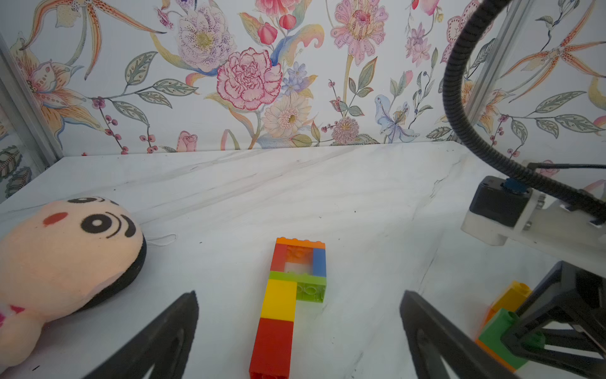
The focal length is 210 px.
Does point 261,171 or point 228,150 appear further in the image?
point 228,150

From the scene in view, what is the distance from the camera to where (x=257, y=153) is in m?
0.544

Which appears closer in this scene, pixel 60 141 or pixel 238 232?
pixel 238 232

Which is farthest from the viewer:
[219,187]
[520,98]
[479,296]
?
[520,98]

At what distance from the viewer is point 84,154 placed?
49.4 cm

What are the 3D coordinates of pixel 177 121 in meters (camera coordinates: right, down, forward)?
(-0.297, -0.143, 0.512)

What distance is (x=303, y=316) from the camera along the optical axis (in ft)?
0.748

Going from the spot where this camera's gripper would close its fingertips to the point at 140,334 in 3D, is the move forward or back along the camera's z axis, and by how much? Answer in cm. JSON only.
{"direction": "back", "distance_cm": 2.6}

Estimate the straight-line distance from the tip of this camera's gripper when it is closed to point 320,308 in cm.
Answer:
16.4

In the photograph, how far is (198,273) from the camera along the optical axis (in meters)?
0.259

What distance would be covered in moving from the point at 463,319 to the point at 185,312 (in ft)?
0.962

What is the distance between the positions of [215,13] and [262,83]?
0.502ft

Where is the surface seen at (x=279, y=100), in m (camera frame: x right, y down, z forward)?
(-0.056, -0.207, 0.560)

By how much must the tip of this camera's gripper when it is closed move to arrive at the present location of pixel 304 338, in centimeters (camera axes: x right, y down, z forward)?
(0.4, 9.3, 11.6)

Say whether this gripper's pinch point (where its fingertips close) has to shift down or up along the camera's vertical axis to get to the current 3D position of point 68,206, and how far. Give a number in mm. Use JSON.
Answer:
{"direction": "up", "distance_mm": 31}

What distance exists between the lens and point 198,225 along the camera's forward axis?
325 mm

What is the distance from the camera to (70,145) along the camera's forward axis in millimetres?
476

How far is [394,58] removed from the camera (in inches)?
23.41

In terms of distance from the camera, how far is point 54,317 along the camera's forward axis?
6.96 inches

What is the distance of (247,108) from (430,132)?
2.110ft

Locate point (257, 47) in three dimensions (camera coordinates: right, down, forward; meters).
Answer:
(-0.099, -0.295, 0.488)

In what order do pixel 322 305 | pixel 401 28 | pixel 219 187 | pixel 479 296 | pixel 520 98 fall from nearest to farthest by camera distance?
pixel 322 305
pixel 479 296
pixel 219 187
pixel 401 28
pixel 520 98

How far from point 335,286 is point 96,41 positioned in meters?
0.593

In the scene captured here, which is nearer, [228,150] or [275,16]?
[275,16]

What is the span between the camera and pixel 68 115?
17.67 inches

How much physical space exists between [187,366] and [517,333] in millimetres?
278

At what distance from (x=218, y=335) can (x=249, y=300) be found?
0.136 feet
